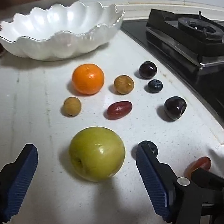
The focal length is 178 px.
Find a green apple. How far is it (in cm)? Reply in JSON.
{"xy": [96, 154], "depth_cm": 13.3}
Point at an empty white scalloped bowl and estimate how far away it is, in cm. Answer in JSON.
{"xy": [60, 20], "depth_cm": 46.2}
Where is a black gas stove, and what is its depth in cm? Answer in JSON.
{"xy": [218, 54], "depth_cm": 26.4}
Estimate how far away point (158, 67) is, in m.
0.29
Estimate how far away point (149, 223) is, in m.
0.12
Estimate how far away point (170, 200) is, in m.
0.06
